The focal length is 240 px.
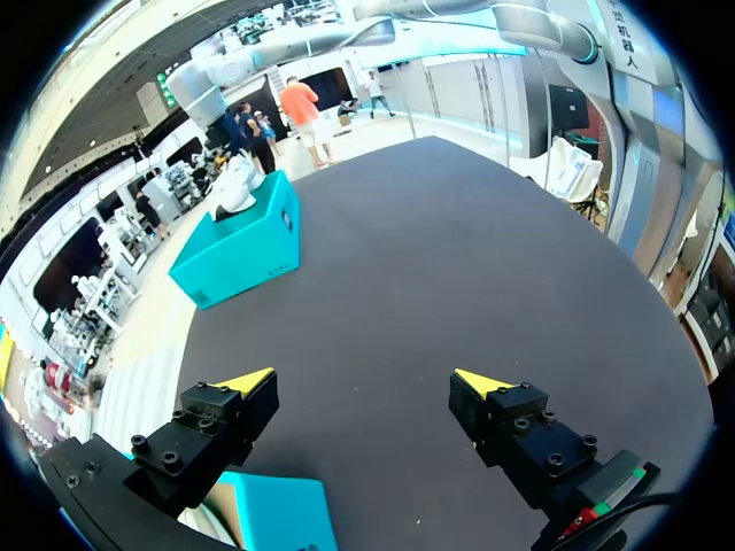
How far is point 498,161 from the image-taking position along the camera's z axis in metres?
2.30

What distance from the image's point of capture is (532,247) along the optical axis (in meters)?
0.36

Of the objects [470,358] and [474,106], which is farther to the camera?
[474,106]

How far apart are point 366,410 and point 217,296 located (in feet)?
1.46

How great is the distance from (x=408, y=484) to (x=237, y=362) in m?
0.34

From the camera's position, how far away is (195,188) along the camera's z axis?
530.8 centimetres

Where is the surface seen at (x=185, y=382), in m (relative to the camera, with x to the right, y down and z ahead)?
(-0.375, 0.212, 0.373)

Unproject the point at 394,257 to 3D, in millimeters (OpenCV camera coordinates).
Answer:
(55, -44, 450)

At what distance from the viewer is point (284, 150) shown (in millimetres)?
5619

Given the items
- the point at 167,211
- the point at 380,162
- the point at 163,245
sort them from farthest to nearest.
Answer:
the point at 167,211 > the point at 163,245 > the point at 380,162

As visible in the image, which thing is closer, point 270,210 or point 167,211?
point 270,210

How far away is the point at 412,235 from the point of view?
1.573 ft

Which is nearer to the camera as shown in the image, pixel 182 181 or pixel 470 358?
pixel 470 358

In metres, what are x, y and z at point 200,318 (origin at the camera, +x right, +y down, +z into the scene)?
(-0.411, 0.093, 0.503)

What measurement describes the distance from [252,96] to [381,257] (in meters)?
7.68

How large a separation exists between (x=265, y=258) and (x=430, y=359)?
373 millimetres

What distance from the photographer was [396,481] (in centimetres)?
19.9

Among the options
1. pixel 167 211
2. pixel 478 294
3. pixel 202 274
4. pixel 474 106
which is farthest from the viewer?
pixel 167 211

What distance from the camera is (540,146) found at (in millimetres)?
1414

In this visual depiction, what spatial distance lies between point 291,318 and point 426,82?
544.6 centimetres

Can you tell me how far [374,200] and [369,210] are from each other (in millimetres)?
52

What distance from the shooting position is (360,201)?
65.0 centimetres

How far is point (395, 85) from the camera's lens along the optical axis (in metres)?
4.67
